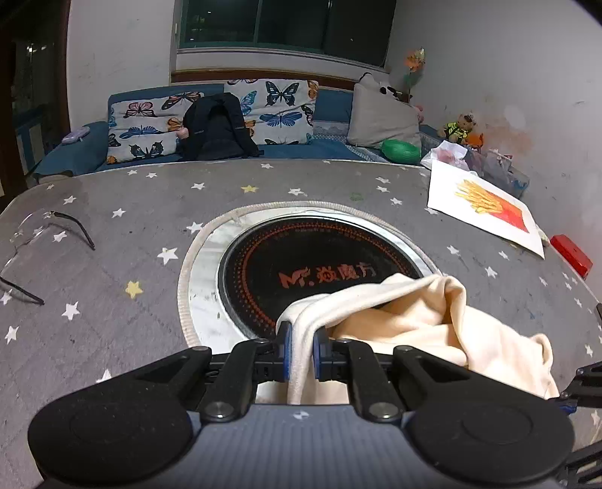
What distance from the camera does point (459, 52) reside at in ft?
4.86

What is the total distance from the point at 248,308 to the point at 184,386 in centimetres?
19.2

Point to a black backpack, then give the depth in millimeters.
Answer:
[218,127], 1252 millimeters

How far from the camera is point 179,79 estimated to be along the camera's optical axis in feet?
5.20

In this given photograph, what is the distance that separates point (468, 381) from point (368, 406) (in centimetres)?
3.2

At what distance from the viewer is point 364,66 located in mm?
2221

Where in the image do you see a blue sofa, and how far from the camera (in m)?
[75, 150], 0.912 m

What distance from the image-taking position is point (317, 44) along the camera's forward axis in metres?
2.09

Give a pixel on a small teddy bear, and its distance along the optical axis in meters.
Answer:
(461,125), 1.662 meters

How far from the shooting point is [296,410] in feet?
0.20

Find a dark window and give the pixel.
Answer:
[285,26]

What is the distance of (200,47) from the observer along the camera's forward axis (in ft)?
5.73

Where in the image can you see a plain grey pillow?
[380, 116]

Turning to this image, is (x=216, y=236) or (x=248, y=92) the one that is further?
(x=248, y=92)

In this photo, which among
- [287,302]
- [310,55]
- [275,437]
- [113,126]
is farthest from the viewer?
[310,55]

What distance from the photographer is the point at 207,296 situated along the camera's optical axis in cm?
26.1

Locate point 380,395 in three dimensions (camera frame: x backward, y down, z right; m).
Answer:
(-0.065, 0.035, 0.021)

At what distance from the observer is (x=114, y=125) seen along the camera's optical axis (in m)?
1.26

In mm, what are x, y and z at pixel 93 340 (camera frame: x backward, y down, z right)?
(-193, 72, -186)

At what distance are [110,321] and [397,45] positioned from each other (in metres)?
3.14

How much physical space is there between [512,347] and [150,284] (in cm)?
36.7

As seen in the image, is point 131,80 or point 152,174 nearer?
point 152,174

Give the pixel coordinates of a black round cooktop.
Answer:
(301, 271)
